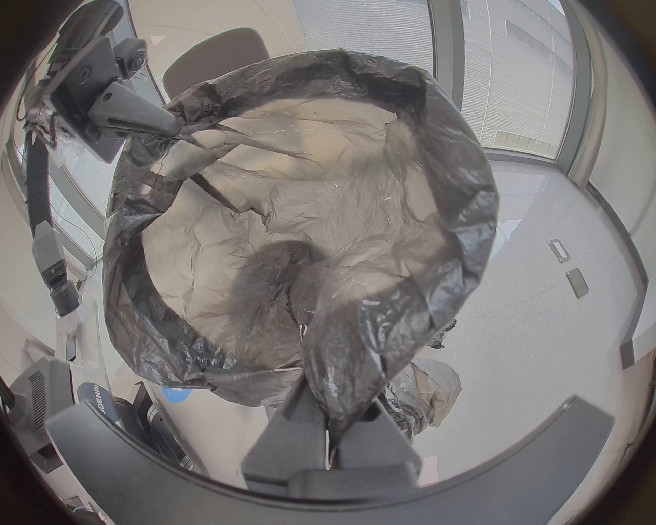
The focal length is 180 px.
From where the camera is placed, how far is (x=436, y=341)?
1.082 feet
